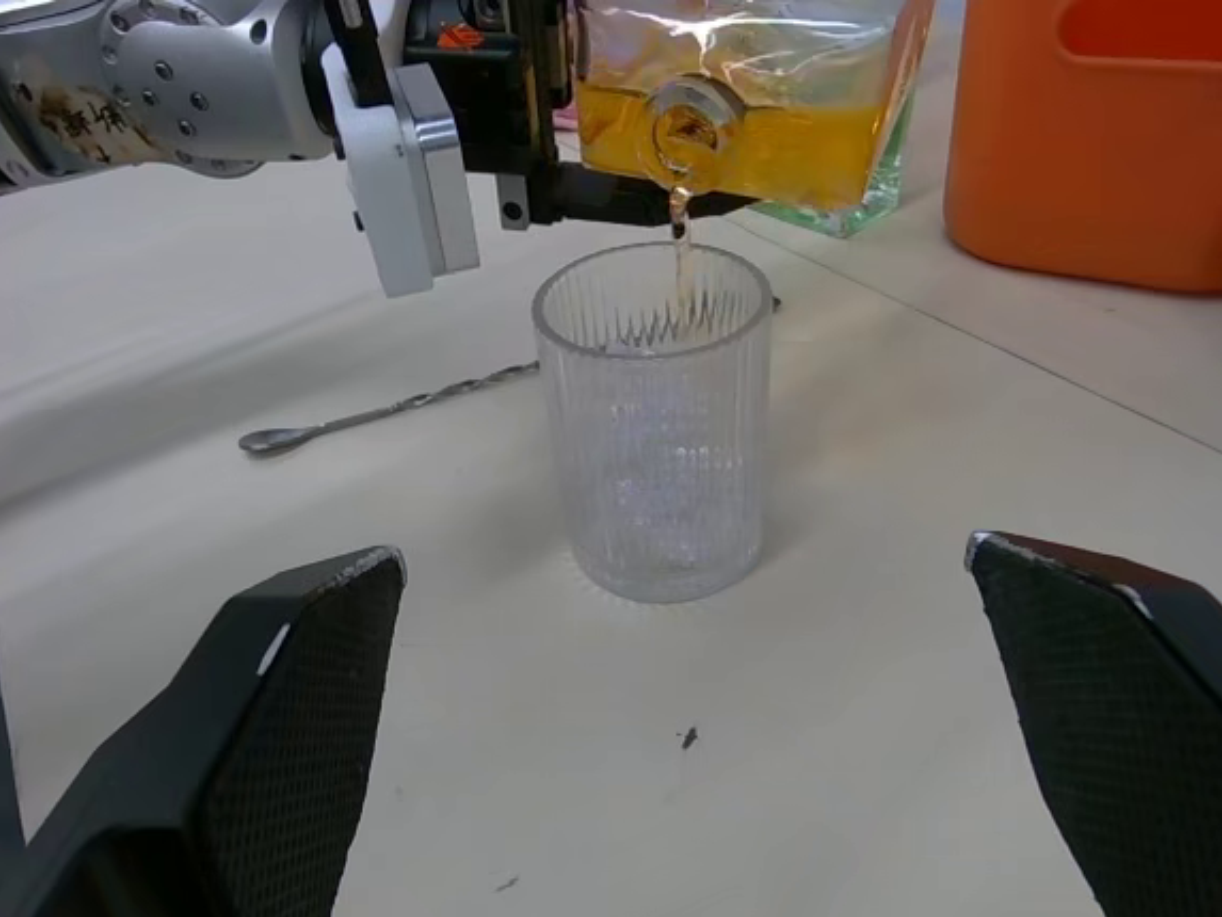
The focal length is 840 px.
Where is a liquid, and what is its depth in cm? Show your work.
Pixel: (790, 154)
Edges: (581, 136), (872, 160)
Apparent size = √((872 − 581)² + (160 − 136)²) = 292 px
Physical size ≈ 8.4 cm
Distance from the camera = focal length × physical size / apparent size = 840 × 8.4 / 292 = 24.2 cm
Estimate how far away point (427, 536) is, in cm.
30.8
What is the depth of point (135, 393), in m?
0.392
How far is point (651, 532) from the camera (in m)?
0.252
